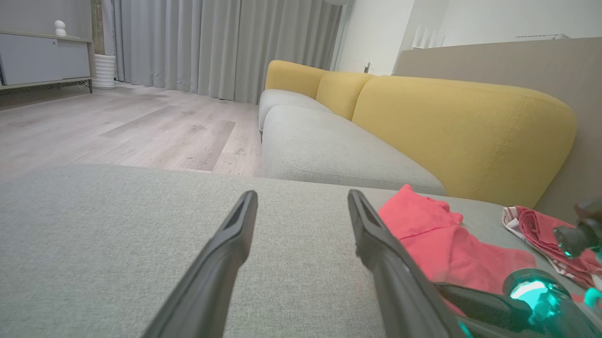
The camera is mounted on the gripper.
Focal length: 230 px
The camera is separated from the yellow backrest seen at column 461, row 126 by 77cm.
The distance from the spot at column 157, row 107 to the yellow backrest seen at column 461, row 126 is 240cm.
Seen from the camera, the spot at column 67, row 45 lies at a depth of 175cm.
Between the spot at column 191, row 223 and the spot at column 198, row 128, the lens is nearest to the spot at column 191, row 223.
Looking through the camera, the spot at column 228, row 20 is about 288cm away.
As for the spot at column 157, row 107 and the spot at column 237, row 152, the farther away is the spot at column 157, row 107.
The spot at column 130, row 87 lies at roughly 273cm from the camera.
